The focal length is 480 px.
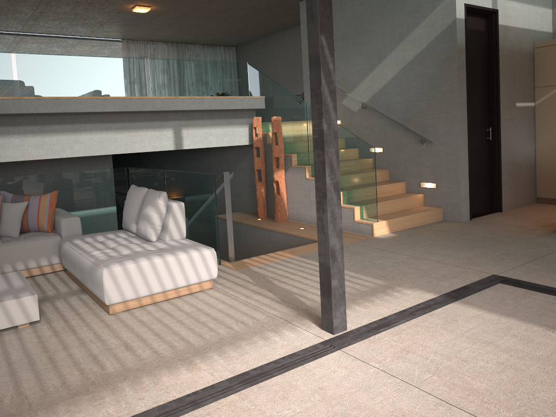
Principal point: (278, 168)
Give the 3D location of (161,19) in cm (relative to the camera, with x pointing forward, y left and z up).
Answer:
(1179, 286, 366)

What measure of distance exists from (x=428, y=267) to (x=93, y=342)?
9.93 feet

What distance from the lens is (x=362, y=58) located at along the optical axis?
7842mm

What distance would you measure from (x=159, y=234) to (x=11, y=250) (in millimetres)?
1590

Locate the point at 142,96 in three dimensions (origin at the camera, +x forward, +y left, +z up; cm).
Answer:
(679, 192, 102)

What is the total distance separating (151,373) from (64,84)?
14.9ft

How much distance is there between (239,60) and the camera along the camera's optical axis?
15.9 m

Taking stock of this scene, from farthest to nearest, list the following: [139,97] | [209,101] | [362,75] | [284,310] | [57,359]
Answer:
[362,75], [209,101], [139,97], [284,310], [57,359]

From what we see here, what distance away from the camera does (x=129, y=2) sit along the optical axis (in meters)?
10.2

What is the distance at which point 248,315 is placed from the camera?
3.67 meters

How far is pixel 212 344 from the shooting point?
3188 millimetres

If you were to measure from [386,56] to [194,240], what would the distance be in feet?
13.6

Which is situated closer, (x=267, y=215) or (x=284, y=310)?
(x=284, y=310)

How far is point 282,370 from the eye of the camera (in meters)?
2.79

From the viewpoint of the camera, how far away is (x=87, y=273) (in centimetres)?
412

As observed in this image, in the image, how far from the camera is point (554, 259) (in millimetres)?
4668

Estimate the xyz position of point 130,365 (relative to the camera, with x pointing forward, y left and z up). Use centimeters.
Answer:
(296, 91, -121)

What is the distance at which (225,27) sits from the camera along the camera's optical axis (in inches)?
515

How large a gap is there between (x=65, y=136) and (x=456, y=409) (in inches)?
221

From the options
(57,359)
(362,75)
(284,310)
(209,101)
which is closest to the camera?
(57,359)

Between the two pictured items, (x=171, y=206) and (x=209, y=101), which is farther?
(x=209, y=101)

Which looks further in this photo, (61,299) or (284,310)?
(61,299)

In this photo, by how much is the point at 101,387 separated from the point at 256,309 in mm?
1351
